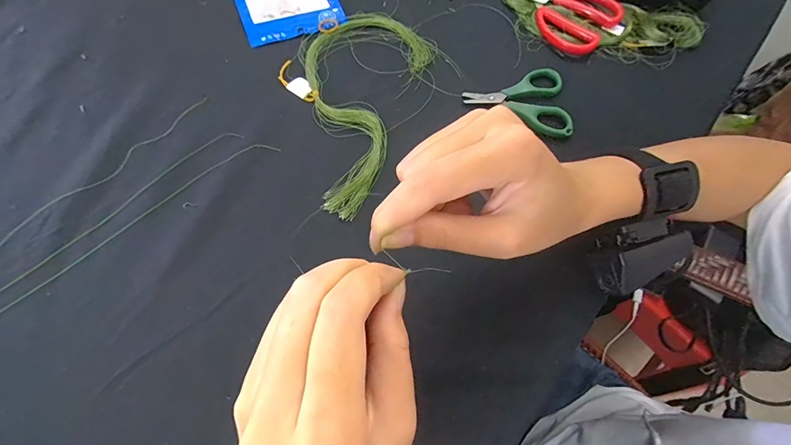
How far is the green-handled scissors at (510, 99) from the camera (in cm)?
33.8
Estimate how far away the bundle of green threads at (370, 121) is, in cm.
32.6
